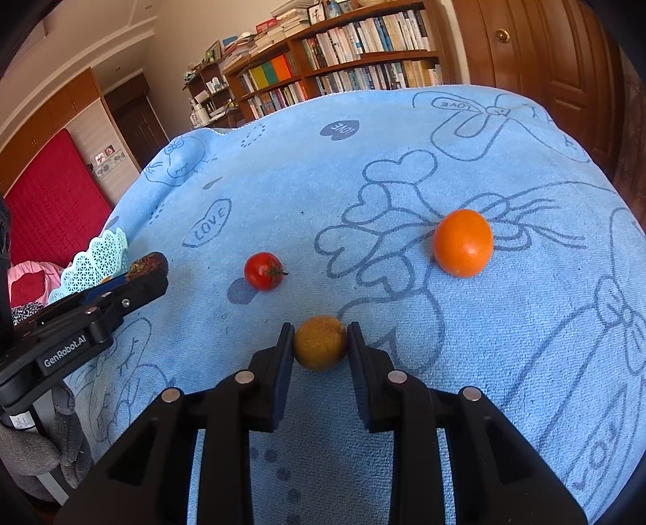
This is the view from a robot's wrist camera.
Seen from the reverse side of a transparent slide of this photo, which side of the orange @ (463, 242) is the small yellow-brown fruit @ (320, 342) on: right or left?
right
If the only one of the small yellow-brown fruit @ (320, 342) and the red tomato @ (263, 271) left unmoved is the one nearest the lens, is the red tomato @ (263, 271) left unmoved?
no
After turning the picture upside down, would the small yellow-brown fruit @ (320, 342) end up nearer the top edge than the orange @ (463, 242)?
yes
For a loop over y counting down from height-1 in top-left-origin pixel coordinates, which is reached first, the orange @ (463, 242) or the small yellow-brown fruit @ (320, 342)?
the small yellow-brown fruit
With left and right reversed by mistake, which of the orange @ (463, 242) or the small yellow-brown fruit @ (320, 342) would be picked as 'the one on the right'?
the small yellow-brown fruit
